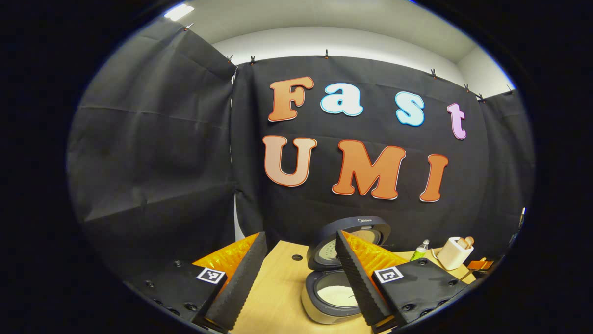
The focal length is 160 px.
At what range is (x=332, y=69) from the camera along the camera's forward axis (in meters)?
0.764

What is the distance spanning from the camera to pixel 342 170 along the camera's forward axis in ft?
2.555

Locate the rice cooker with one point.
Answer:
[327,294]

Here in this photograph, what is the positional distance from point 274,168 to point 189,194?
515 mm

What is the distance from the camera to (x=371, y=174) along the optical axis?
0.735 m

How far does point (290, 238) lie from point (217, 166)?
715mm

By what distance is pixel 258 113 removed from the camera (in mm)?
920

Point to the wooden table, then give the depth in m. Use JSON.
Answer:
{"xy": [279, 283], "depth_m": 0.470}

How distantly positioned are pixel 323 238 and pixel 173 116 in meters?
0.781

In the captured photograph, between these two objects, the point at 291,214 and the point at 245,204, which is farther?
the point at 245,204

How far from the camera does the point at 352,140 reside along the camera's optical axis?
754mm

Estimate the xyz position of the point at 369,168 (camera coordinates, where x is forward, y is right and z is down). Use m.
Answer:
(0.736, 0.372, 0.010)

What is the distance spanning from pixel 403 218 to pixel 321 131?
2.411 feet

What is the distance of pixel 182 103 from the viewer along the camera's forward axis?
0.545 meters

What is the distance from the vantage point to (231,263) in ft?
0.280

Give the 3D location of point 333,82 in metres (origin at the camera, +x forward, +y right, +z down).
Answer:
(0.770, 0.212, -0.554)

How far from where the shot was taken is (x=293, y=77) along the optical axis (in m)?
0.834

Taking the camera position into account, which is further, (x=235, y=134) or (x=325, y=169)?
(x=235, y=134)

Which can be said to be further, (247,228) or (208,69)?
(247,228)
